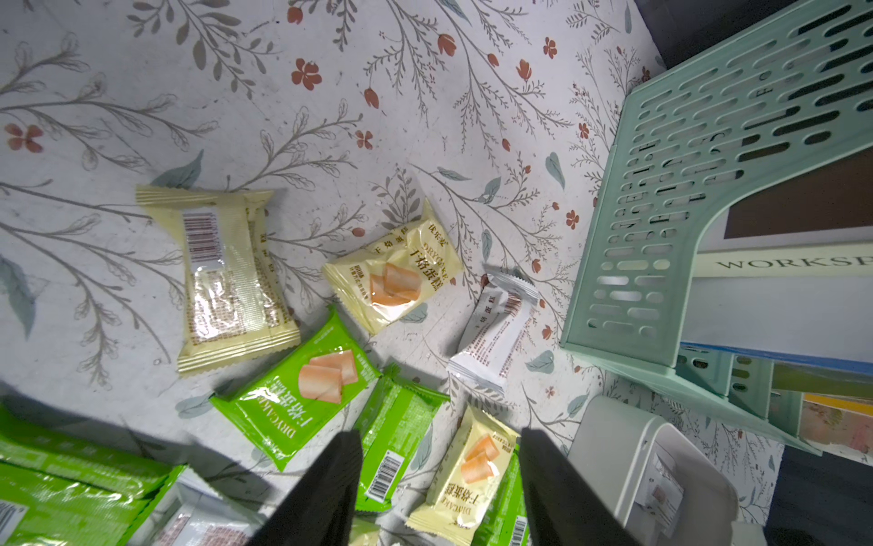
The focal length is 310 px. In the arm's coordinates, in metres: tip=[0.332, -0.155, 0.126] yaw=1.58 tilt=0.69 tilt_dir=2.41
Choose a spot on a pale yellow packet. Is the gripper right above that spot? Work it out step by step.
Pale yellow packet: at (462, 492)
Spot straight below the gripper: (355, 368)
Offset right in the picture ≈ 0.072 m
Offset up in the picture ≈ -0.089 m
Picture right, in the arm's axes = (cos(yaw), sin(yaw)) = (cos(1.58), sin(1.58)) = (-0.009, 1.000)
Picture up, in the arm's axes = (-sin(yaw), cos(yaw)) = (-1.000, -0.009)
Move = offset right × picture right + offset up × picture up = 0.072 × (-0.009, 1.000) + (-0.089) × (-1.000, -0.009) = (0.088, 0.073) m
Target = tip + move = (0.332, -0.155) + (0.088, 0.073) = (0.420, -0.082) m
Distance to move = √(0.088² + 0.073²) = 0.114 m
Lined up (within 0.02 m)? 0.114 ≥ 0.02, so no
